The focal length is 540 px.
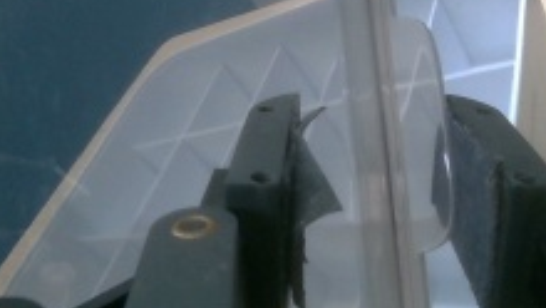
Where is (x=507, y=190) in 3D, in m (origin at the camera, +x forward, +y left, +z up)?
(0.074, -0.033, -0.005)

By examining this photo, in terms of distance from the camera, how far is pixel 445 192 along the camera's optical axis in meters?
0.094

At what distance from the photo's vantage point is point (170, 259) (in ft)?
0.221

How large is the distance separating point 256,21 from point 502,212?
0.122 meters

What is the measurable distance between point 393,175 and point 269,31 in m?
0.095

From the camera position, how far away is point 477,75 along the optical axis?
0.298 metres

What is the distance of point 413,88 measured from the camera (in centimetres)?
9.9

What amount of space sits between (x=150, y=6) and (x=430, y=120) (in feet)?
0.455

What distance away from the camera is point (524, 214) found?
0.240 feet

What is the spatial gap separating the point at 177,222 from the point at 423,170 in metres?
0.047

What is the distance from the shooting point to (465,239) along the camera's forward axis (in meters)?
0.088

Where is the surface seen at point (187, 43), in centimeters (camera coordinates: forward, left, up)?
(19.8, 3.1, 4.1)

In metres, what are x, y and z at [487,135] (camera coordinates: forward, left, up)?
(0.087, -0.036, 0.003)

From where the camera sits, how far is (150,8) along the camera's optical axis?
20.4cm

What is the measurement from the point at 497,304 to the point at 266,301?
3.3 cm

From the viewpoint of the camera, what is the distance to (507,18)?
0.285 meters

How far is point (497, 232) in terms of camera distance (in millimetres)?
76
